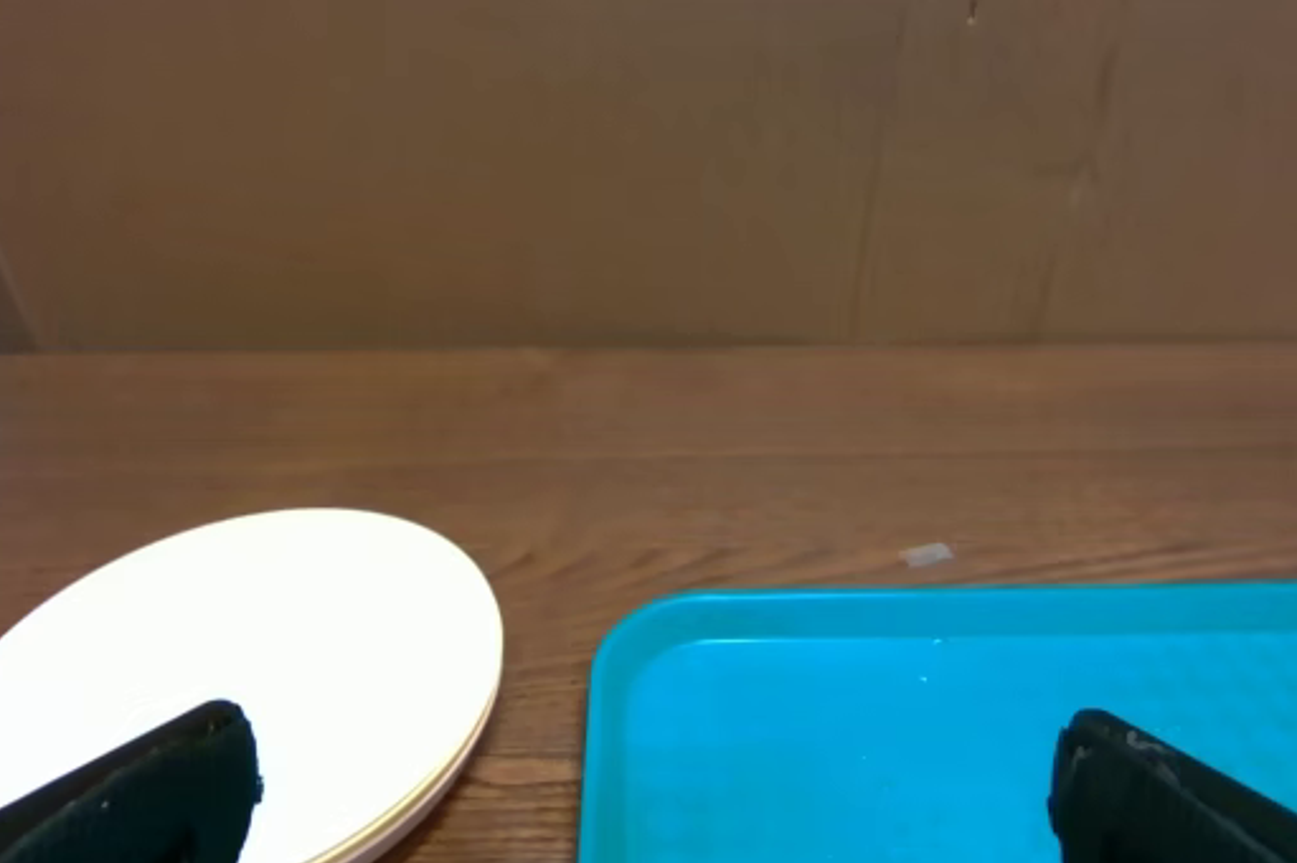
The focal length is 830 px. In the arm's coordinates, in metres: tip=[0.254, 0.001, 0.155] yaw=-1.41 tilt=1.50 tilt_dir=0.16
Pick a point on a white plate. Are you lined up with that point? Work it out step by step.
White plate: at (310, 615)
Spot straight below the gripper: below the image
Gap right in the image: about -0.144 m
Gap up in the image: about 0.201 m
Image right, in the arm's axes = (cos(yaw), sin(yaw)) = (cos(-1.41), sin(-1.41)) = (0.160, -0.987)
Image up, in the arm's axes = (-sin(yaw), cos(yaw)) = (0.987, 0.160)
Move = gap right * image right + gap up * image up = -0.144 * (0.160, -0.987) + 0.201 * (0.987, 0.160) = (0.175, 0.174) m
Goal = tip + move = (0.254, 0.001) + (0.175, 0.174) = (0.429, 0.175) m
Distance to move = sqrt(0.175^2 + 0.174^2) = 0.247 m
Lined up (within 0.02 m)? 0.247 >= 0.02, so no
